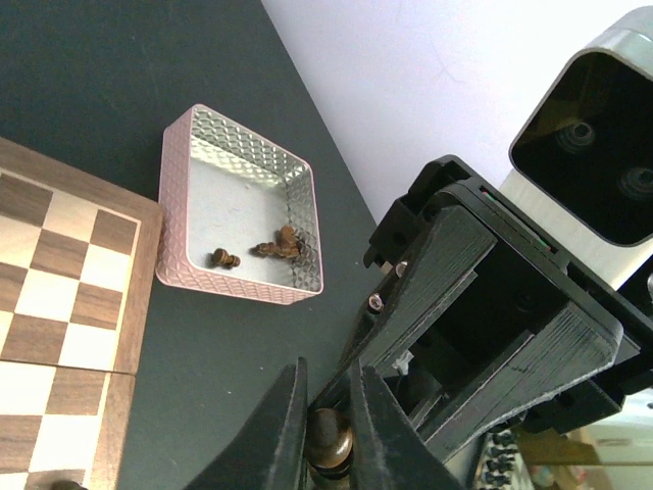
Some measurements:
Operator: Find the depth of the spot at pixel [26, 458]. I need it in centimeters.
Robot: ~22.5 centimeters
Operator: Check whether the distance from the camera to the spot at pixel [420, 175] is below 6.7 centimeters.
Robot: nope
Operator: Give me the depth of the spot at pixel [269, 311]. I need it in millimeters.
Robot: ~438 millimeters
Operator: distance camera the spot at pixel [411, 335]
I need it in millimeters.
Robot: ~105 millimeters
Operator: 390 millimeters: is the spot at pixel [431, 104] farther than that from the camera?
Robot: yep
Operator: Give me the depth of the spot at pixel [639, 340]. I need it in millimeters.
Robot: ~125 millimeters
